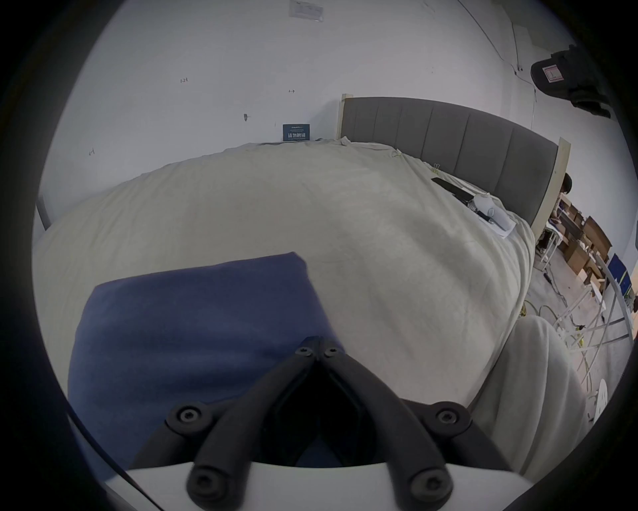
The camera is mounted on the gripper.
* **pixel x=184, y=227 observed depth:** 24 cm
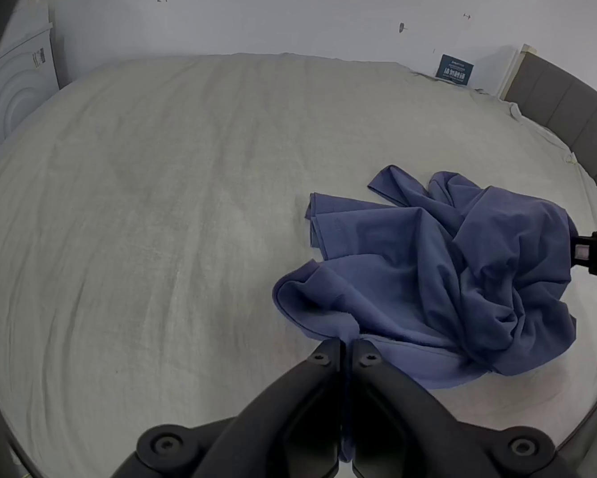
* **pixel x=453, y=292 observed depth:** 18 cm
